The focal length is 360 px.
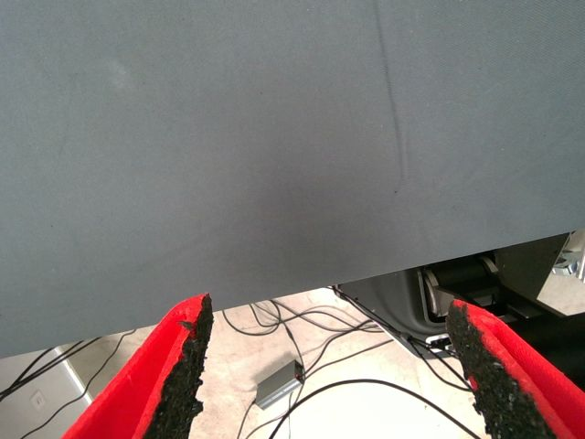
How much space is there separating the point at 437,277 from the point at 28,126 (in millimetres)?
884

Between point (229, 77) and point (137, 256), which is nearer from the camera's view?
point (229, 77)

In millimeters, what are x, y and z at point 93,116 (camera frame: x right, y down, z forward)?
(-141, -74, 243)

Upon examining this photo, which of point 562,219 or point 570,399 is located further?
point 562,219

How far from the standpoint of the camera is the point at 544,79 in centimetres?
24.2

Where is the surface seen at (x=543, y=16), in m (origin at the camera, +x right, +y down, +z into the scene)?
(0.158, -0.134, 0.228)

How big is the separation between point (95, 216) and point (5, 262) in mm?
87

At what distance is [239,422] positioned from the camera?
5.138 feet

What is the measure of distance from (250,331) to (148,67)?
129.3cm

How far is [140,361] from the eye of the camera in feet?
0.232

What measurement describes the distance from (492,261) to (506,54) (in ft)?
2.626

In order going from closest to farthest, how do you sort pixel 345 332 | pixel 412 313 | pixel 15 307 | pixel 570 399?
pixel 570 399 → pixel 15 307 → pixel 412 313 → pixel 345 332

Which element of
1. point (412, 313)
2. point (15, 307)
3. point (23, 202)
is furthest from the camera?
point (412, 313)

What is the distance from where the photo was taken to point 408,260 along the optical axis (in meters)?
0.289

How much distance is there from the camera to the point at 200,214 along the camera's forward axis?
10.65 inches

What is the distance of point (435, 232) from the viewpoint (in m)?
0.280

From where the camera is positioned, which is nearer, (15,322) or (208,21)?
(208,21)

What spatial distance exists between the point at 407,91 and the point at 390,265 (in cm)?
13.4

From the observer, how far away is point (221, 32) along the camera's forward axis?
227 millimetres

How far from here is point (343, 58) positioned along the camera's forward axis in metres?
0.234

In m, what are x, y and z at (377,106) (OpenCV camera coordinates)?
(0.055, -0.081, 0.245)

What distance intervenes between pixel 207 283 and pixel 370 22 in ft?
0.735

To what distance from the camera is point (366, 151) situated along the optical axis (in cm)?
25.6
